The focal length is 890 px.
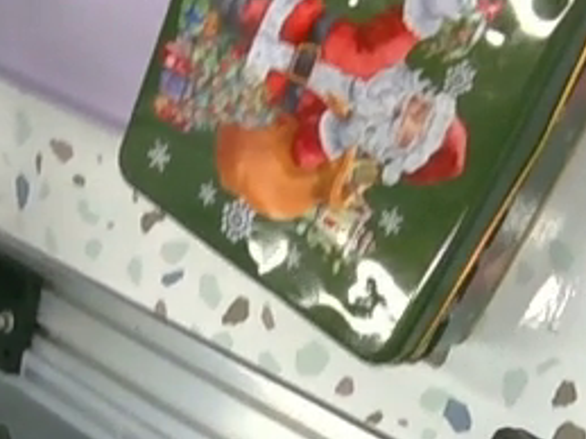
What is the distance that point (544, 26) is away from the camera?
0.985ft

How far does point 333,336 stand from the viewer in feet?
1.122

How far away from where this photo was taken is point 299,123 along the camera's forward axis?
1.156 ft

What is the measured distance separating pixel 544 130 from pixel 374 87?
63 mm

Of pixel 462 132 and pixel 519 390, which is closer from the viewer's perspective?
pixel 462 132

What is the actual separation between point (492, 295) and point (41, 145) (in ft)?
0.953

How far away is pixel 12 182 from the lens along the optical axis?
0.551 m

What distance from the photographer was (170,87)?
0.392 metres

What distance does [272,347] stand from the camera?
0.444 m

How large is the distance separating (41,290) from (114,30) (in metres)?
0.160

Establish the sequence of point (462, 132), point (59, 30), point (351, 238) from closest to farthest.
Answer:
1. point (462, 132)
2. point (351, 238)
3. point (59, 30)

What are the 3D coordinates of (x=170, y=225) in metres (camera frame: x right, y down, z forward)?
(-0.066, 0.004, 0.478)

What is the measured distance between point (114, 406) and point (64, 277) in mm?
83

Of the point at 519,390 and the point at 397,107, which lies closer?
the point at 397,107

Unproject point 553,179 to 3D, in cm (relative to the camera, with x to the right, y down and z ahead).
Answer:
(10.3, -1.5, 36.4)

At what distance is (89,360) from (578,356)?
284 mm

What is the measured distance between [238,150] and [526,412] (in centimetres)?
16.2

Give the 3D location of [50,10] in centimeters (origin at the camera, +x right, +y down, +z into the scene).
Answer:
(-13.8, -11.8, 52.0)

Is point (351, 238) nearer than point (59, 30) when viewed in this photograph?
Yes

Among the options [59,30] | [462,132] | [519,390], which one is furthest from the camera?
[59,30]

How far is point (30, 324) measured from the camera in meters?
0.533

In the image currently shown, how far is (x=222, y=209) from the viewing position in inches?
14.70

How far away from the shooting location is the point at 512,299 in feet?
1.229
